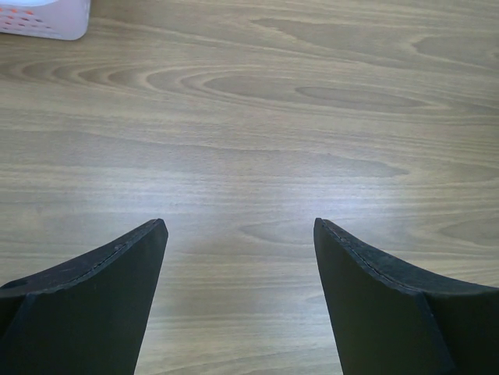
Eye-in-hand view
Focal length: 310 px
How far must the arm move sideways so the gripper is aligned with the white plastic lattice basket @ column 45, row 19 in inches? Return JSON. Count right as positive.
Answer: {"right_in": -6.2}
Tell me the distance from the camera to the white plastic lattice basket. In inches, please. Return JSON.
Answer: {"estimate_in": 9.4}
